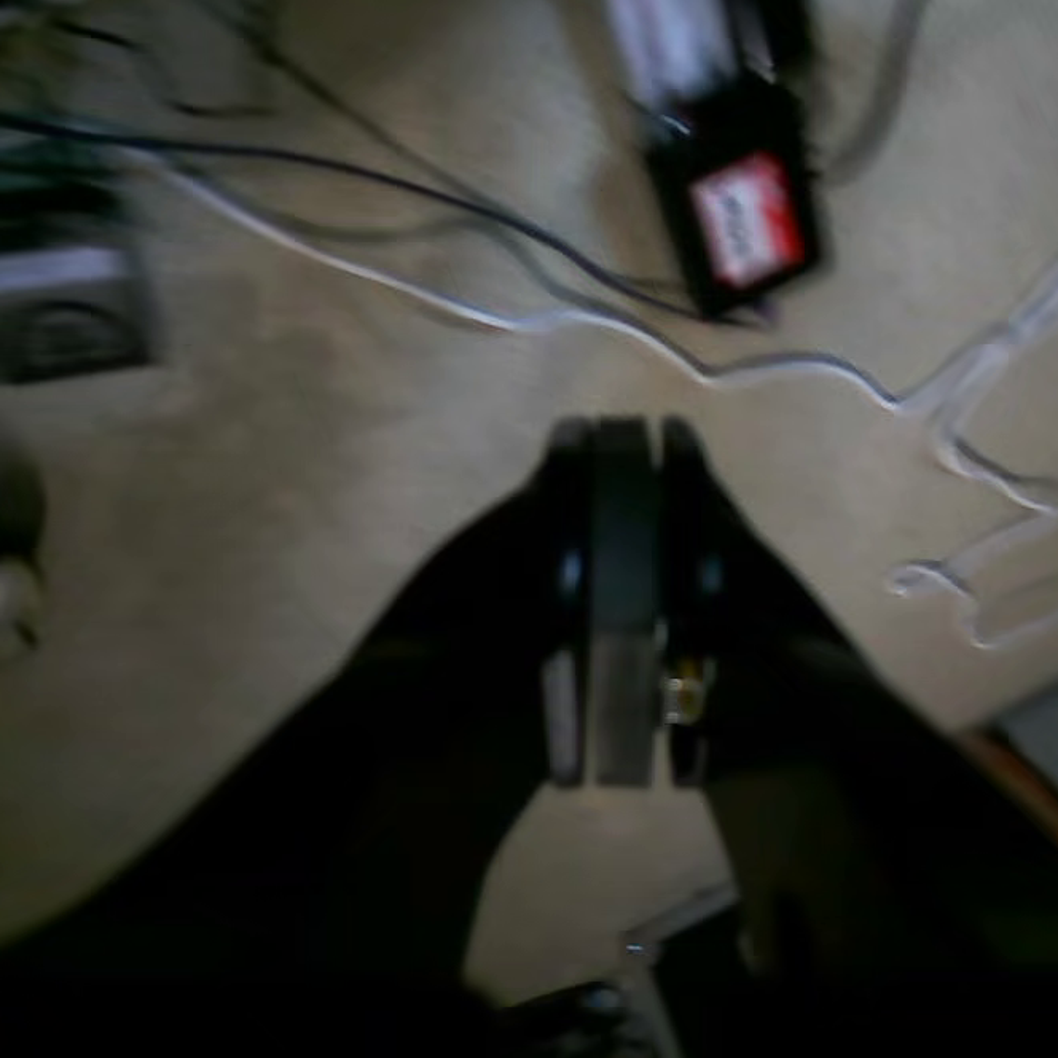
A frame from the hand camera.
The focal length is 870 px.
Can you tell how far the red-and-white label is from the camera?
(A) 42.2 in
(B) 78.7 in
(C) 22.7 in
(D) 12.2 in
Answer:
(C) 22.7 in
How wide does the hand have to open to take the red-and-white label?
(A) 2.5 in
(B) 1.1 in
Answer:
(A) 2.5 in
